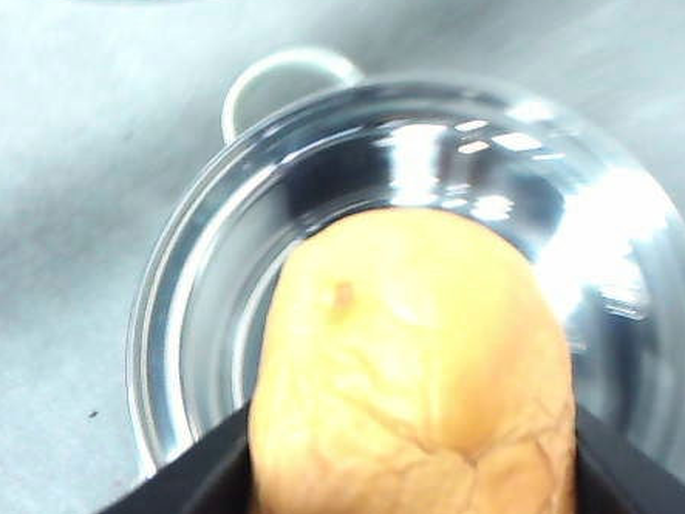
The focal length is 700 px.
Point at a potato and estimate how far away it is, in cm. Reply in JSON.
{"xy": [412, 428], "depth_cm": 9.0}
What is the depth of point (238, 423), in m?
0.110
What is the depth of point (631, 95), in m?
0.465
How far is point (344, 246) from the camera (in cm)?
10.9
